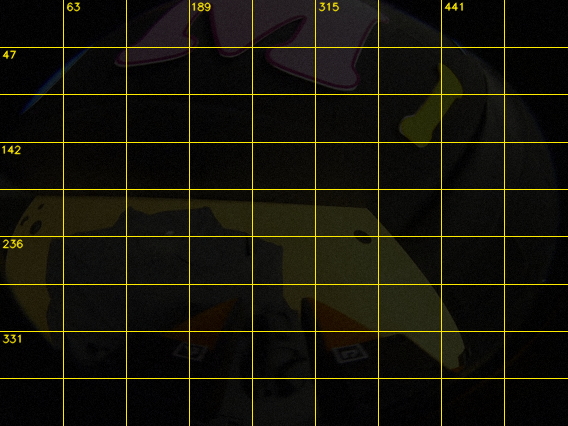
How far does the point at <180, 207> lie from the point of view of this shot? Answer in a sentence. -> From where the picture was taken, the point at <180, 207> is about 34.1 cm away.
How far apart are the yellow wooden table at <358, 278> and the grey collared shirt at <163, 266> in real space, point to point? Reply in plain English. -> Straight-line distance, the yellow wooden table at <358, 278> to the grey collared shirt at <163, 266>: 33.2 cm.
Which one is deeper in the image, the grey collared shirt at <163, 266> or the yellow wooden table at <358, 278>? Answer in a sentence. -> Of the yellow wooden table at <358, 278> and the grey collared shirt at <163, 266>, the one farther from the camera is the yellow wooden table.
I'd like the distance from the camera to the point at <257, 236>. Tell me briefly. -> The depth of the point at <257, 236> is 33.8 cm.
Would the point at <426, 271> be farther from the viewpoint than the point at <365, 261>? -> yes
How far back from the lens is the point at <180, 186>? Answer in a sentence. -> In camera coordinates, the point at <180, 186> has a depth of 31.9 cm.
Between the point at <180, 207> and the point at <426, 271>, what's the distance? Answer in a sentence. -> Measured point to point, the point at <180, 207> and the point at <426, 271> are 76.1 cm apart.
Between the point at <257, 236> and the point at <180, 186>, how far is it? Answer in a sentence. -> The segment joining the point at <180, 186> and the point at <257, 236> has a length of 18.3 cm.
